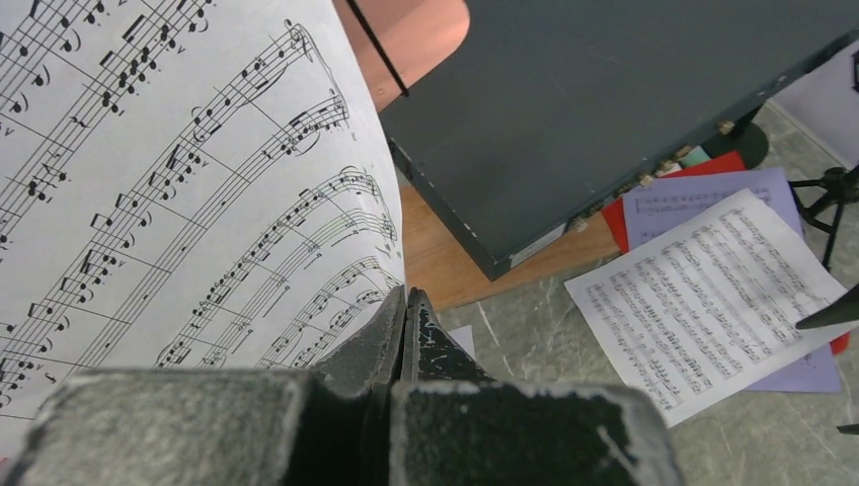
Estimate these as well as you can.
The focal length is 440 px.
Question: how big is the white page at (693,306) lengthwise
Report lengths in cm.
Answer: 30.2

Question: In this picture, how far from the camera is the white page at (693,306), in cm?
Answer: 56.9

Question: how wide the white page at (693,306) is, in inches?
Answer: 8.3

